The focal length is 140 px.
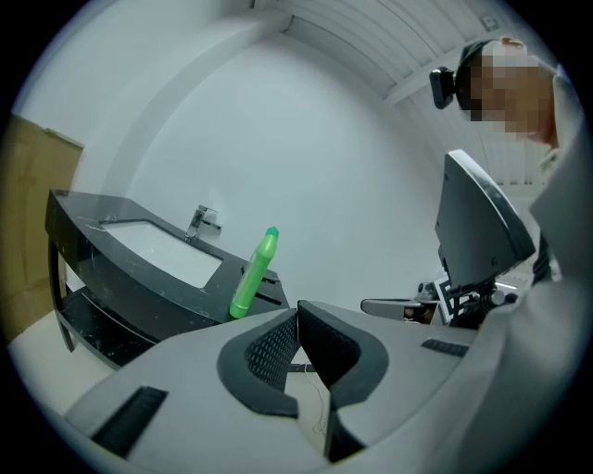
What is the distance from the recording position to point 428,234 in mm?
1305

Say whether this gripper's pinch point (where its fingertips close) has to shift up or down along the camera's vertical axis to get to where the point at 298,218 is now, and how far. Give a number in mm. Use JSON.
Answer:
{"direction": "up", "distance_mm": 150}

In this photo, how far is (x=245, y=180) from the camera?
0.68m

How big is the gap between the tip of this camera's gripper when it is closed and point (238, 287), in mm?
247

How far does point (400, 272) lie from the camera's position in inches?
46.77

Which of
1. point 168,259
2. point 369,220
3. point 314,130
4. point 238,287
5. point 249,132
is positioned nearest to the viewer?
point 238,287

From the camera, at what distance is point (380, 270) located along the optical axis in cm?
107.3

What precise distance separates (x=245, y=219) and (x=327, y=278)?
25.10 inches

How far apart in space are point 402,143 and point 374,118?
0.39 metres

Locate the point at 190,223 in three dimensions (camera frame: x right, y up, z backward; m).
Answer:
(-0.507, 0.057, -0.563)

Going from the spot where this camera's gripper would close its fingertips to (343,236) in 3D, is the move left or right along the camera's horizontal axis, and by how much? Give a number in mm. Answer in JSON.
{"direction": "right", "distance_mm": 294}

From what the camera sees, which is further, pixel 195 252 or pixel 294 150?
pixel 294 150

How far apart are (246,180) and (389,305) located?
0.77 m

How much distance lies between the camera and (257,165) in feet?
2.26

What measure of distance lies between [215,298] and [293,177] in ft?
2.26

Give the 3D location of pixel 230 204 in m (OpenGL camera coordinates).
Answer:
(-0.351, 0.164, -0.676)

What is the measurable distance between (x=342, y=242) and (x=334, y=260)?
134 millimetres

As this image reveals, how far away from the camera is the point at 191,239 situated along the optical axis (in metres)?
0.58

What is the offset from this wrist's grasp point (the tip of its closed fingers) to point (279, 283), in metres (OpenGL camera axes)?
(-0.098, -0.181, -0.546)

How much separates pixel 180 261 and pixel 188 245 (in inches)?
7.38

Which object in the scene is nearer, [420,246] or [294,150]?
[294,150]

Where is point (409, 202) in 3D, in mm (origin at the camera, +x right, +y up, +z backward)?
(1053, 317, -1103)

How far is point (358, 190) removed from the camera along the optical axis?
898mm

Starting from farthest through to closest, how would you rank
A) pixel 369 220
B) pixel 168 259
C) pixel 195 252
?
1. pixel 369 220
2. pixel 195 252
3. pixel 168 259

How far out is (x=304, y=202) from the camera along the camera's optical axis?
0.79m

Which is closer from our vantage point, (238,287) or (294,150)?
(238,287)

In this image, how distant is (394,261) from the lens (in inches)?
44.21
